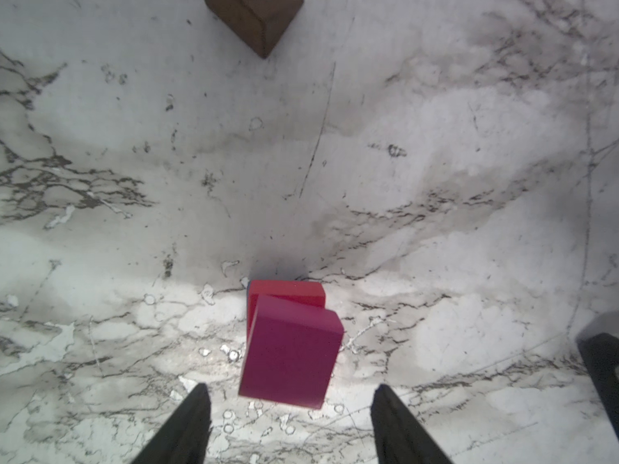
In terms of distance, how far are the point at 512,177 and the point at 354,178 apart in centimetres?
7.8

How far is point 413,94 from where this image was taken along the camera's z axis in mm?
128

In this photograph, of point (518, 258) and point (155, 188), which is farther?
point (518, 258)

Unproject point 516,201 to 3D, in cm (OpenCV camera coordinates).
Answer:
(10.1, -1.4, 14.4)

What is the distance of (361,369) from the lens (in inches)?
5.76

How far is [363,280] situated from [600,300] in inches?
5.36

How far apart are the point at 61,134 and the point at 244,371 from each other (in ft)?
0.378

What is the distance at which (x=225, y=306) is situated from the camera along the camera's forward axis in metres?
0.129

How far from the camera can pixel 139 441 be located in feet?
0.437

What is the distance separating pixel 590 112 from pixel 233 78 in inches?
6.55

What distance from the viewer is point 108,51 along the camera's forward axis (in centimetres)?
10.6

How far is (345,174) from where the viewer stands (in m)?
0.129

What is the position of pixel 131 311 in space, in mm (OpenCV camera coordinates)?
(-84, 35, 123)

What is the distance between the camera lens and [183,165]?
0.383ft

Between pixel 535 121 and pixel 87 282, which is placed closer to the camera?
pixel 87 282

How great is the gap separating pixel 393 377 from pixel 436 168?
10.3 centimetres

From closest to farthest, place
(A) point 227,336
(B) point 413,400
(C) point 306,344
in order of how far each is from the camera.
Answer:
(C) point 306,344, (A) point 227,336, (B) point 413,400

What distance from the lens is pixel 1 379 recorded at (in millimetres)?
118

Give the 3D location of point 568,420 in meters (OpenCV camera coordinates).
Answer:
(0.156, 0.107, 0.174)

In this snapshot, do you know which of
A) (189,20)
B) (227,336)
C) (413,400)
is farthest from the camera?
(413,400)

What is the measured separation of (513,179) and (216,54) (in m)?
0.146

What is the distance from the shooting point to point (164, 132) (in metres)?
0.114

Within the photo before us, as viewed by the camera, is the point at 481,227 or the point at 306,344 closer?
the point at 306,344
